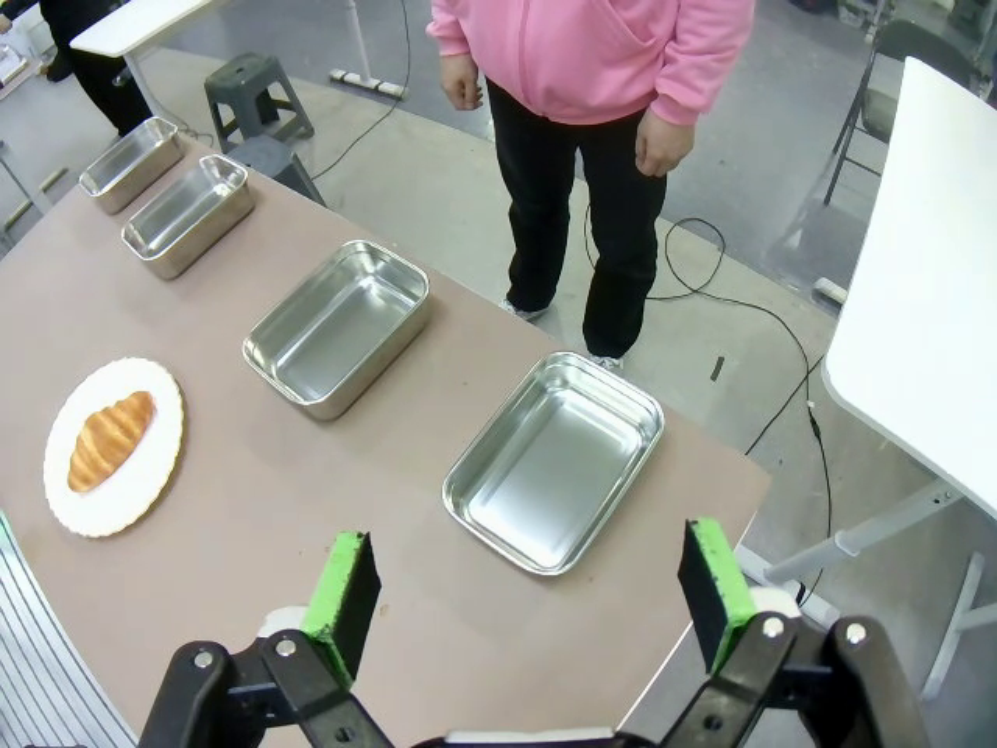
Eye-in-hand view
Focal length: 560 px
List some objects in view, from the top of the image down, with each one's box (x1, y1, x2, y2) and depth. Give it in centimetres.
white table: [70, 0, 226, 117], 109.4 cm
white table: [329, 0, 408, 100], 236.8 cm
gray folding chair: [824, 20, 974, 206], 156.6 cm
gray plastic stool: [204, 53, 315, 153], 178.9 cm
white table: [748, 59, 997, 698], 56.3 cm
silver metal tray: [79, 117, 184, 215], 72.2 cm
gray plastic stool: [229, 136, 326, 207], 148.8 cm
silver metal tray: [122, 154, 254, 279], 70.2 cm
silver metal tray: [243, 242, 430, 419], 60.0 cm
silver metal tray: [442, 352, 665, 575], 51.5 cm
white plate: [44, 358, 184, 538], 50.5 cm
croissant: [67, 391, 154, 492], 51.6 cm

